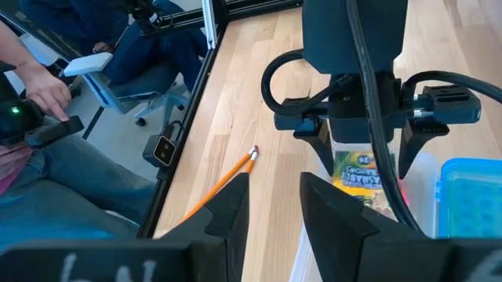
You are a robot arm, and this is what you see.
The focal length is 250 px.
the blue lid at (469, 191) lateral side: right
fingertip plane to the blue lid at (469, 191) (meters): 0.161
